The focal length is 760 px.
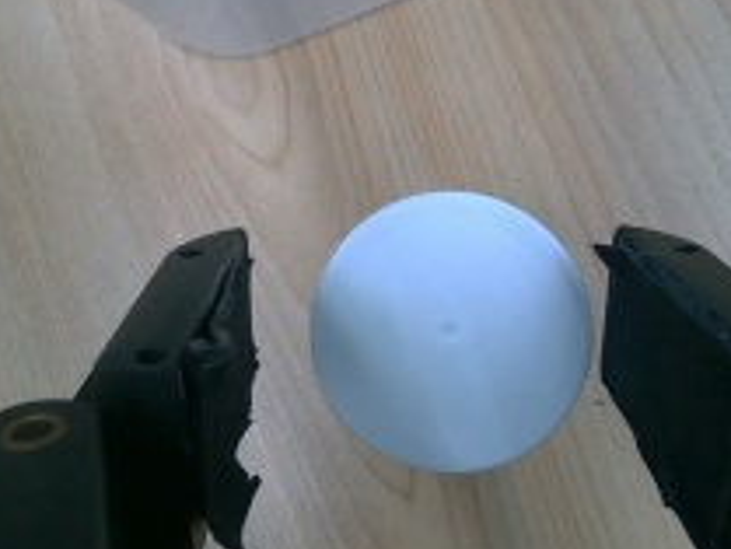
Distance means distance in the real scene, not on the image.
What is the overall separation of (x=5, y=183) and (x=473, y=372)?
11.9 cm

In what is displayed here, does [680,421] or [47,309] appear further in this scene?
[47,309]

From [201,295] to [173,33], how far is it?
0.289 ft

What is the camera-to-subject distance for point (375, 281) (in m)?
0.110

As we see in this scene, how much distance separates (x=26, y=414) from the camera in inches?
2.73

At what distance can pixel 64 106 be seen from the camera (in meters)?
0.168

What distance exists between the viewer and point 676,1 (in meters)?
0.156

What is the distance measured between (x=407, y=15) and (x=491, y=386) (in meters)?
0.090

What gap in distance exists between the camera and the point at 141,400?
0.071 m

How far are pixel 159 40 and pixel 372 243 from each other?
87 millimetres

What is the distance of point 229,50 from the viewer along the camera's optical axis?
0.160 metres

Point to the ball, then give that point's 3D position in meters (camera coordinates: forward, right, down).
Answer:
[452, 330], at (0.109, 0.012, 0.008)

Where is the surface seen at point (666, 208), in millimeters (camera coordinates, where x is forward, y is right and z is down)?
(157, 63, -14)

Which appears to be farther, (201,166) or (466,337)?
(201,166)

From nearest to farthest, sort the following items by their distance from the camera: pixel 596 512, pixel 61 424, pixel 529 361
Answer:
pixel 61 424, pixel 529 361, pixel 596 512

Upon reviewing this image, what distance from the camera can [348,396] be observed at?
11.0 centimetres

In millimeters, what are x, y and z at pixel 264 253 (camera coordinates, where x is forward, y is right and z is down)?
(165, -22, -5)

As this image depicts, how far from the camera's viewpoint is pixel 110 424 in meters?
0.072
